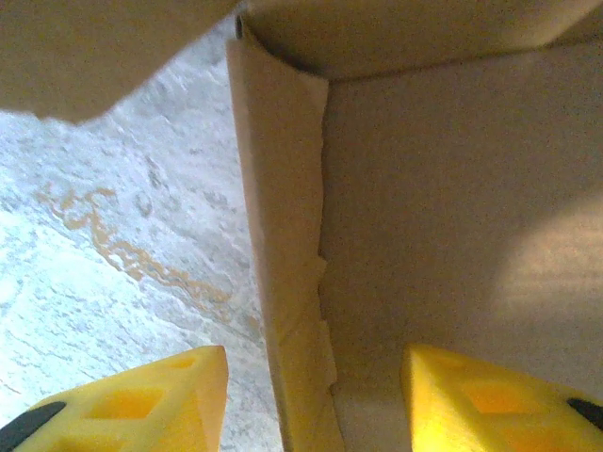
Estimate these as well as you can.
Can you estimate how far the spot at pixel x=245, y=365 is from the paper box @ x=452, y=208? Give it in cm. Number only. 7.8
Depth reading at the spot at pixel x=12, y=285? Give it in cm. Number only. 12.4
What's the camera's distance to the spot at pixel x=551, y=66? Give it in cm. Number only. 9.5
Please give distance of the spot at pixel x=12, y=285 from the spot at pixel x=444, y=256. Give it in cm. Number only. 14.0
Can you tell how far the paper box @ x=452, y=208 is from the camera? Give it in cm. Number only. 10.2
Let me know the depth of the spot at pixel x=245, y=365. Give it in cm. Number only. 11.6
